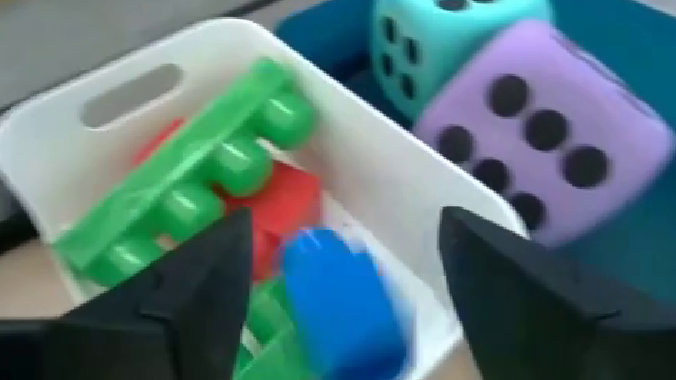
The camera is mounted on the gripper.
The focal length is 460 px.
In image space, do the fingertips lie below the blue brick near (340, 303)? No.
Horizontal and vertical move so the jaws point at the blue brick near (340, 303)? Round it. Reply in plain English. You'd go 0.00 m to the left and 0.04 m down.
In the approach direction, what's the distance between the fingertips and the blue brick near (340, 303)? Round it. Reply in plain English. The blue brick near (340, 303) is 0.02 m ahead.
